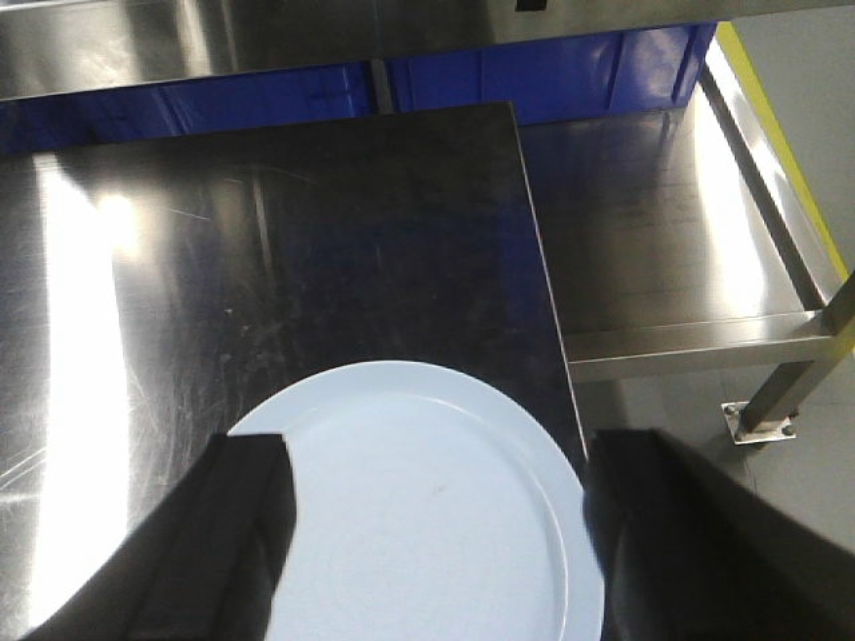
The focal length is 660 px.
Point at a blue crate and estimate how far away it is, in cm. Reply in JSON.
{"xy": [621, 72], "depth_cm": 93.5}
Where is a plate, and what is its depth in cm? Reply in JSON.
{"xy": [441, 530], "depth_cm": 29.7}
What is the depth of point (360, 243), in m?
0.401
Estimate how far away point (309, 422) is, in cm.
33.0
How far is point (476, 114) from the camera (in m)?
0.463
